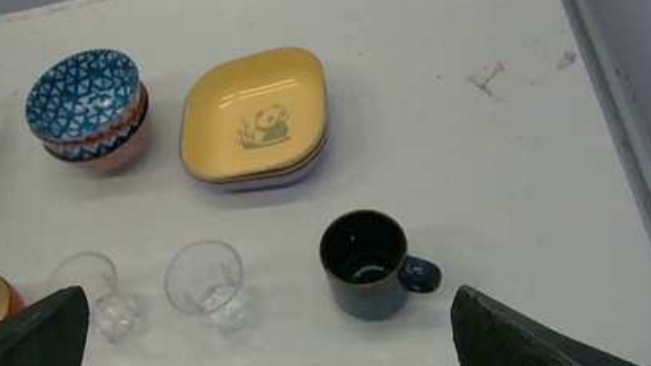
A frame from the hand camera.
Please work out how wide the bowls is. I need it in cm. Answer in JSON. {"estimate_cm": 12.2}
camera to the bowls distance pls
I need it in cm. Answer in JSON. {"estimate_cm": 64.6}
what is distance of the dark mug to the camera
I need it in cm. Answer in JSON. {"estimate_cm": 49.7}
